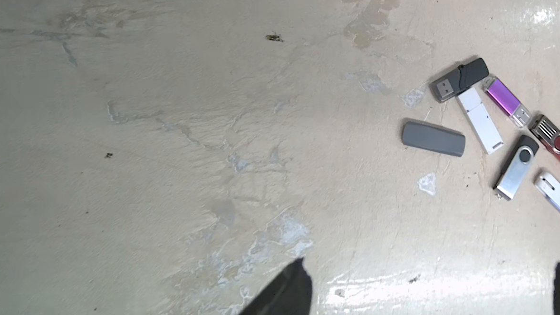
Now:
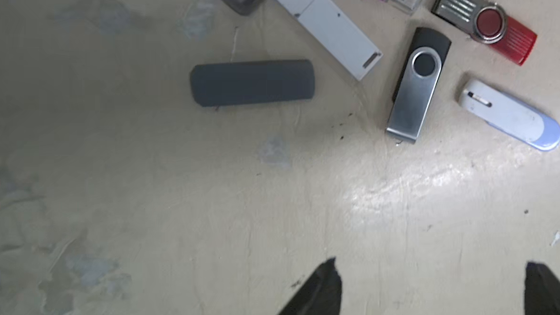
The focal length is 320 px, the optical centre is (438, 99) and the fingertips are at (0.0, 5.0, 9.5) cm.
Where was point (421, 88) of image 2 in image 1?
[520, 168]
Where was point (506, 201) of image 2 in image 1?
[550, 255]
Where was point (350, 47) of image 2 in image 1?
[488, 135]
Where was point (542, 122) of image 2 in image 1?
out of view
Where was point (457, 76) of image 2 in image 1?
[535, 169]
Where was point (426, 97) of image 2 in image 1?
[521, 174]
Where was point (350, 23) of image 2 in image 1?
[491, 123]
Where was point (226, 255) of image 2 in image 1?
[378, 244]
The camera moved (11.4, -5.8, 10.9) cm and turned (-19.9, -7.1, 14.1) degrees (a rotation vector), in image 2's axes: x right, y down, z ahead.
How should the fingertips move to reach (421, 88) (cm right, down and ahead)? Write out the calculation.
Same point in image 1: (520, 168)
Lens distortion: small
Without the rotation = (520, 168) rotated by (19.9, 7.1, -14.1) degrees = (565, 29)
Parallax in x = 565 - 421 = 144 px
Pixels from centre = 565 - 438 = 127 px
Depth = (focal length * move right - pixels from centre * move ahead) / parallax = (320 * 11.4 - 127 * 10.9) / 144 = (3648 - 1384.3) / 144 = 2263.7 / 144 = 15.7 cm
Right of the camera = (x - centre x) * depth / focal length = (421 - 438) * 15.7 / 320 = -0.8 cm
Down from the camera = (y - centre y) * depth / focal length = (88 - 99) * 15.7 / 320 = -0.5 cm
Offset = (right, down, depth) - fingertips = (-0.8, -0.5, 15.7) - (0.0, 5.0, 9.5) = (-0.8, -5.5, 6.2) cm
Is that point where the fingertips would close? no
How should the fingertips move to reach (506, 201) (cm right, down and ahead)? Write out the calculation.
Same point in image 1: (550, 255)
Lens distortion: small
Without the rotation = (550, 255) rotated by (19.9, 7.1, -14.1) degrees = (606, 104)
Parallax in x = 606 - 506 = 100 px
Pixels from centre = 606 - 438 = 168 px
Depth = (focal length * move right - pixels from centre * move ahead) / parallax = (320 * 11.4 - 168 * 10.9) / 100 = (3648 - 1831.2) / 100 = 1816.8 / 100 = 18.2 cm
Right of the camera: about 3.9 cm
Down from the camera: about 5.4 cm
Offset = (right, down, depth) - fingertips = (3.9, 5.4, 18.2) - (0.0, 5.0, 9.5) = (3.9, 0.4, 8.7) cm
Is that point where the fingertips would close? no
